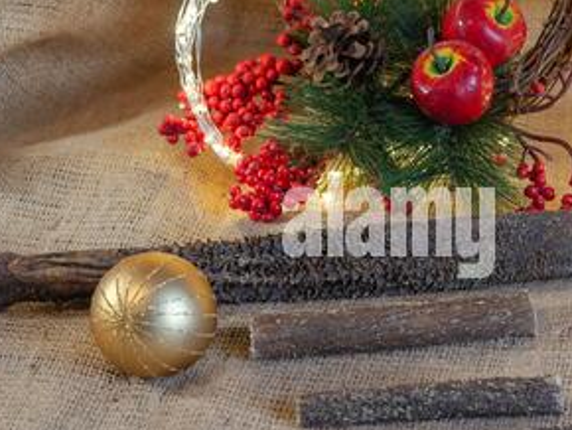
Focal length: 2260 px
<question>Distance, the red apple ornament @ 452,83 to the red berry cluster @ 233,103 (centimeters)? A rough figure will do.</question>
<answer>15 cm</answer>
<question>What is the distance between the camera and the gold christmas ball ornament @ 154,314 (centimeters)? A rough figure will do.</question>
<answer>107 cm</answer>
<question>What depth does the camera see the pine cone @ 342,50 at (centimeters)? A rough figure will do.</question>
<answer>118 cm</answer>
<question>what is distance of the red berry cluster @ 233,103 to the camera
(in centimeters) A rough figure will do.</question>
<answer>125 cm</answer>
<question>What's the length of the vector from pixel 359,115 to the pine cone @ 342,50 (centimeters)? A rough figure will do.</question>
<answer>4 cm</answer>
<question>Give me the range from the camera to the red apple ornament @ 452,83. (in centimeters) A rough figure will do.</question>
<answer>116 cm</answer>
<question>What distance separates pixel 89,190 from the camera (centimeters)? A rough figure will do.</question>
<answer>128 cm</answer>
